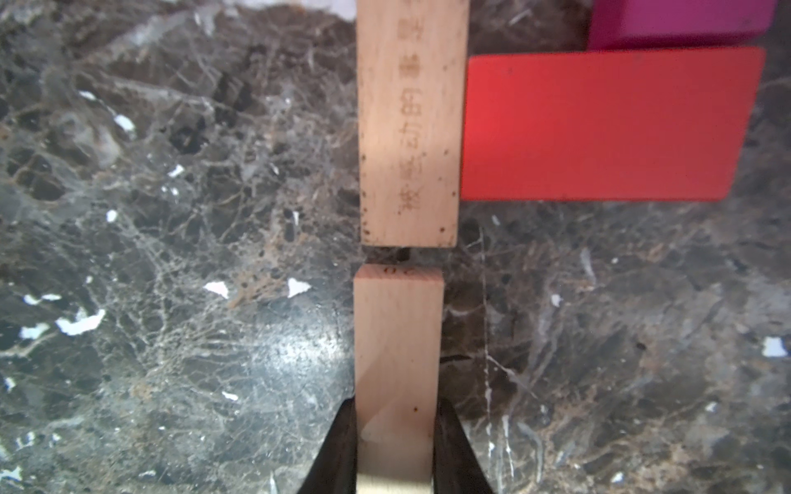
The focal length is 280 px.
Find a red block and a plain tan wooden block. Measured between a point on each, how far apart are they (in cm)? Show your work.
Red block: pixel (591, 126), depth ≈ 6.2 cm
Plain tan wooden block: pixel (396, 294), depth ≈ 7.6 cm
Gap in the image plane ≈ 5.7 cm
Depth gap = 7.6 - 6.2 = 1.4 cm
Total distance = √(gap in the image plane² + depth gap²) = √(5.7² + 1.4²) = 5.9 cm
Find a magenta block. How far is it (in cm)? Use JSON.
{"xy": [630, 23], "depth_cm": 5.8}
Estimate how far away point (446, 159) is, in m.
0.067
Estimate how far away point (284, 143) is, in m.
0.083
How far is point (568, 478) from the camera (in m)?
0.101
